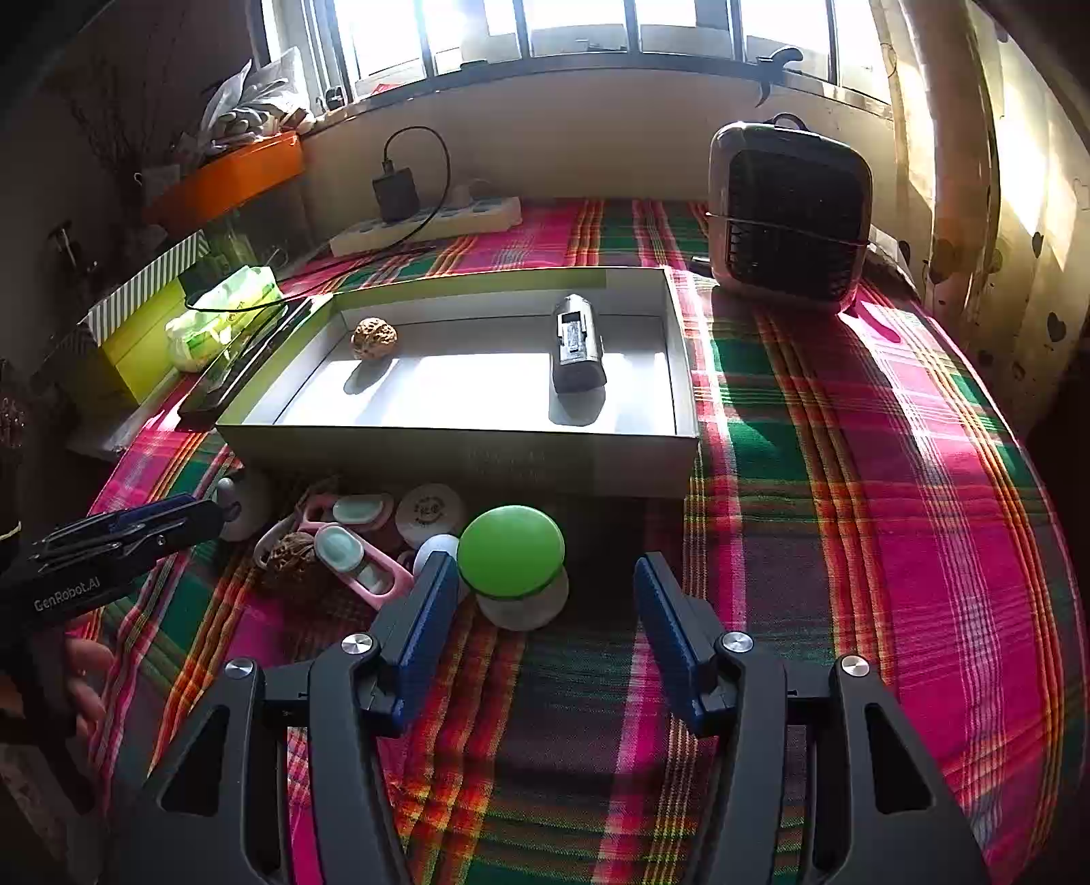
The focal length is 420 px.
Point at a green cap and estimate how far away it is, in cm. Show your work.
Location: (512, 548)
Edges: (458, 552), (564, 552)
Size in the image = 564 − 458 = 106 px
True size ≈ 3.3 cm
Depth = focal length × true size / size in the image = 420 × 3.3 / 106 = 13.1 cm
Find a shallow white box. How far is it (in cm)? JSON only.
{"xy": [463, 407], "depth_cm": 21.6}
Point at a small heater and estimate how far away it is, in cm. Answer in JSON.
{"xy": [789, 195], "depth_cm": 19.5}
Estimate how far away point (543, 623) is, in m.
0.137
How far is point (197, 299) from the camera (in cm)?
34.5
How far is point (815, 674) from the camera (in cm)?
6.5
